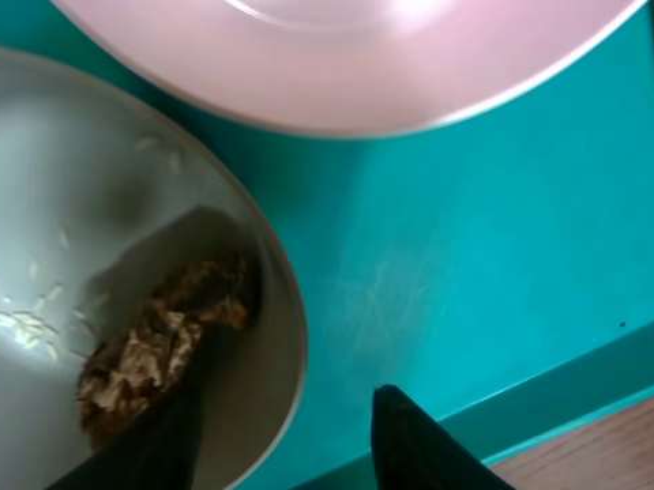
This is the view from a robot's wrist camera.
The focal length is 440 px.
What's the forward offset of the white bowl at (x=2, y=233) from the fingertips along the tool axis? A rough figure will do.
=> 4 cm or so.
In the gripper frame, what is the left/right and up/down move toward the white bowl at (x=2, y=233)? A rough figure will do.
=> The gripper should go 8 cm left and 2 cm up.
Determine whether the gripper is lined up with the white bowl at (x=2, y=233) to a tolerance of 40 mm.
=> no
